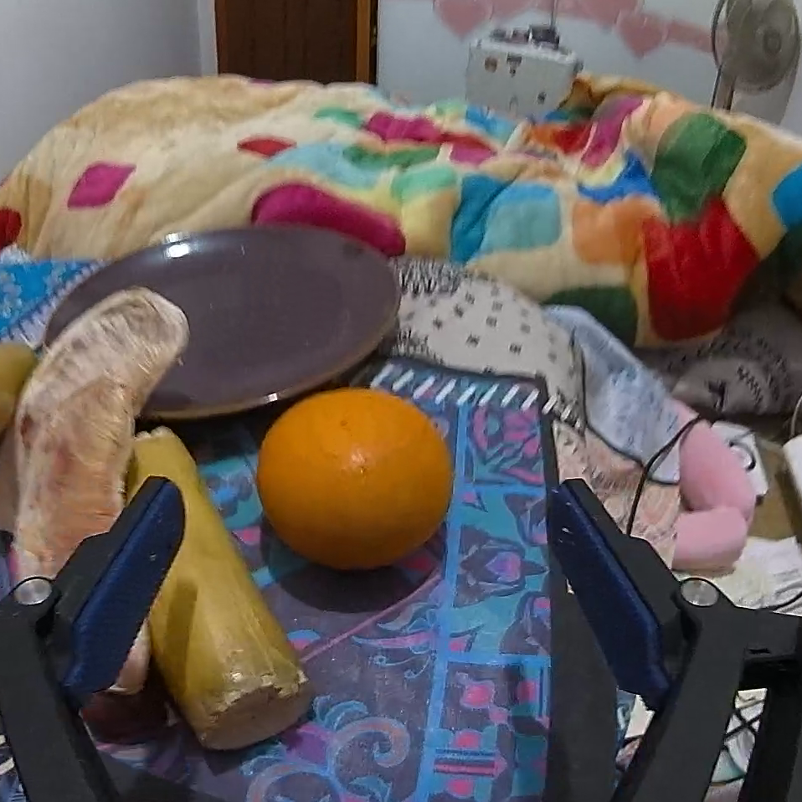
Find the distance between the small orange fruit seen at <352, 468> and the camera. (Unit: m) 0.149 m.
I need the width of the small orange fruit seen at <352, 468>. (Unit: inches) 2.4 in.
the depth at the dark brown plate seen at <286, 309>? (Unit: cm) 28.8 cm.
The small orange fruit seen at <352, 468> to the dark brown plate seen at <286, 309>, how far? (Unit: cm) 15.6 cm.
